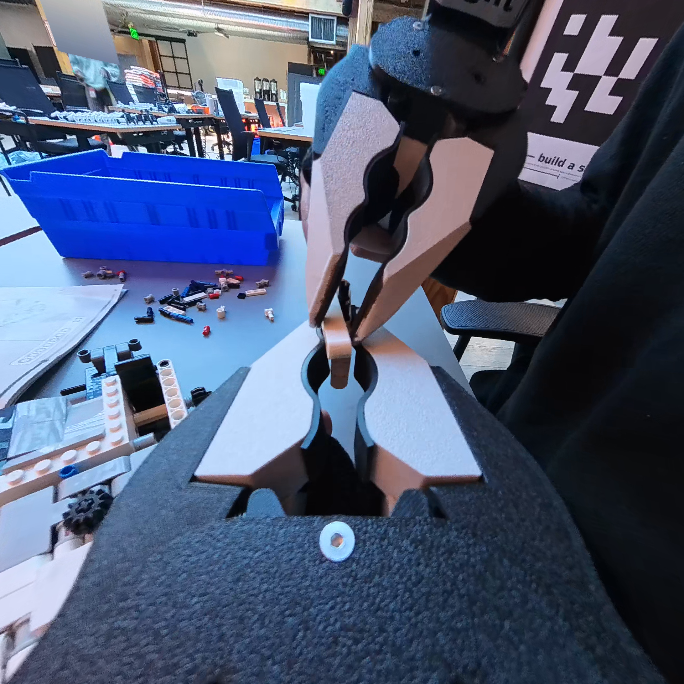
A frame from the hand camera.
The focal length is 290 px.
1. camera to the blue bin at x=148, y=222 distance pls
36.0 cm.
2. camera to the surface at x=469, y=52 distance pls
13.1 cm.
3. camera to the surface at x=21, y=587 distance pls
8.5 cm.
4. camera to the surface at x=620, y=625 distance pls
4.4 cm.
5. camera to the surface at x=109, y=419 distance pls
13.4 cm.
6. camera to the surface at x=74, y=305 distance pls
29.7 cm.
